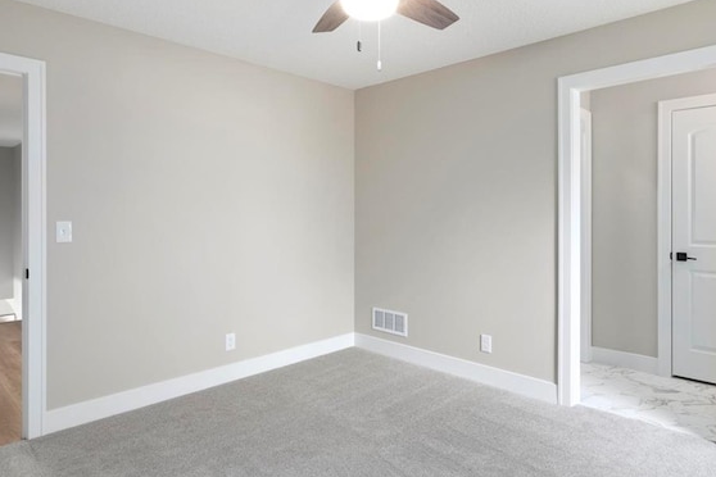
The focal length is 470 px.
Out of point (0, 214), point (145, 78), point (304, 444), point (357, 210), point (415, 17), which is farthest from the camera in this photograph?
point (0, 214)

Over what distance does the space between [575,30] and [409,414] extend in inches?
107

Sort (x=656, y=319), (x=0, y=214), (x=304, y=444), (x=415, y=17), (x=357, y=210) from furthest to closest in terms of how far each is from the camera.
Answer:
(x=0, y=214), (x=357, y=210), (x=656, y=319), (x=304, y=444), (x=415, y=17)

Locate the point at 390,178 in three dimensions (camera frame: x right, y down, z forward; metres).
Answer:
(0.30, -0.55, 4.26)

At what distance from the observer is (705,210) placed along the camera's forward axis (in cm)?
349

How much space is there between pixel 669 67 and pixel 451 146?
1.55m

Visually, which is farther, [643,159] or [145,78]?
[643,159]

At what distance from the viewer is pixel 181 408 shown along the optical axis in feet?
10.4

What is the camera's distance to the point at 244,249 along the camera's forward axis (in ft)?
12.3

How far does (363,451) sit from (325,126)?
283 cm

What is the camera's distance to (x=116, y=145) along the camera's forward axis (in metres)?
3.05

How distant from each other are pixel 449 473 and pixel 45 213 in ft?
8.77

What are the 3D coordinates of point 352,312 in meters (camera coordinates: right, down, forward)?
(-0.05, 0.72, 4.63)

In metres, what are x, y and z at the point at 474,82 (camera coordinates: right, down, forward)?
(0.90, -1.21, 3.57)

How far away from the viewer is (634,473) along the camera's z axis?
7.61ft

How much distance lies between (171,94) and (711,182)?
4.01 metres

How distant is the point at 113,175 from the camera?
9.99 ft

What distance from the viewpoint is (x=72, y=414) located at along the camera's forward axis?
2.90 meters

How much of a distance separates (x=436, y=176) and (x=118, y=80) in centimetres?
241

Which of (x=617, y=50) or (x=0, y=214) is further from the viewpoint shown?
(x=0, y=214)

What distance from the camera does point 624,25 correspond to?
2.81 meters

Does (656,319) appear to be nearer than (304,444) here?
No

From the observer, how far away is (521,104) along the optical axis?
331 cm
